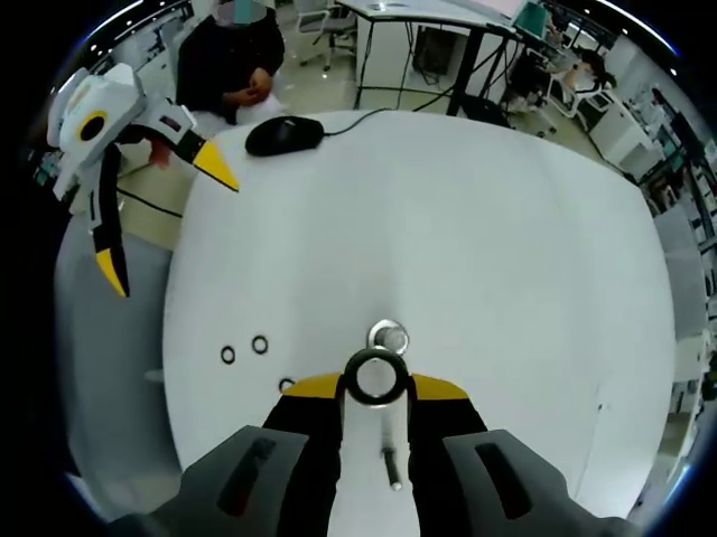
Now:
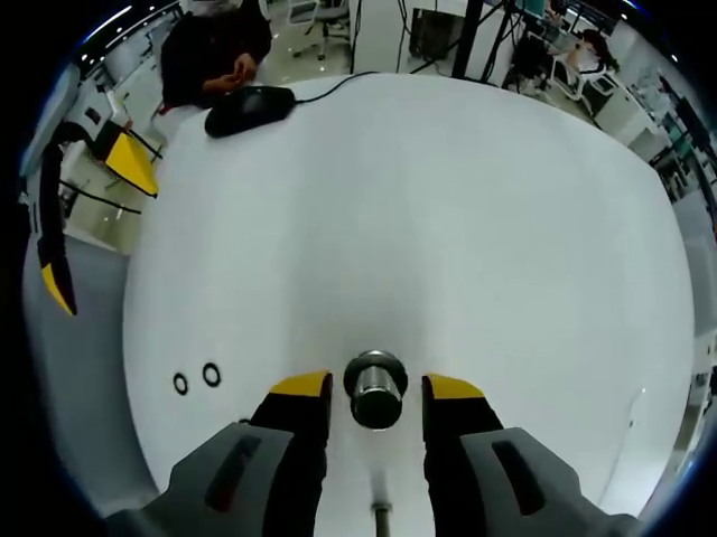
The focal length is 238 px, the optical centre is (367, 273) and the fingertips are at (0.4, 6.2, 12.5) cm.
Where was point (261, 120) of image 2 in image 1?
[295, 147]
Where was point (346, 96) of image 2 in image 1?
[367, 132]
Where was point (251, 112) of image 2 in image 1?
[286, 140]
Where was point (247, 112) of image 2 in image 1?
[282, 139]
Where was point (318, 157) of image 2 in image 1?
[345, 186]
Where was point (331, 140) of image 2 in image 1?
[355, 172]
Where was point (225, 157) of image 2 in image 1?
[263, 175]
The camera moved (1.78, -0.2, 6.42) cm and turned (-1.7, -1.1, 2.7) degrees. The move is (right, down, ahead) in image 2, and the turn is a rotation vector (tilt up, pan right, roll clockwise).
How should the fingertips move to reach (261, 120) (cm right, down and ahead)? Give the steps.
Match in image 1: (295, 147)
Lens distortion: too large to triangulate
Depth by eye ~ 19.1 cm
Right of the camera ~ -11.0 cm
Down from the camera ~ -15.9 cm
From the fingertips = (right, down, depth) - fingertips = (-11.0, -15.9, 19.1) - (0.4, 6.2, 12.5) = (-11.4, -22.1, 6.6) cm
Is that point where the fingertips would close? no
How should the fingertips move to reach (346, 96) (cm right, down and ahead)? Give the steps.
Match in image 1: (367, 132)
Lens distortion: too large to triangulate
Depth by eye ~ 20.6 cm
Right of the camera ~ -2.3 cm
Down from the camera ~ -19.3 cm
From the fingertips = (right, down, depth) - fingertips = (-2.3, -19.3, 20.6) - (0.4, 6.2, 12.5) = (-2.7, -25.5, 8.1) cm
Is that point where the fingertips would close? no
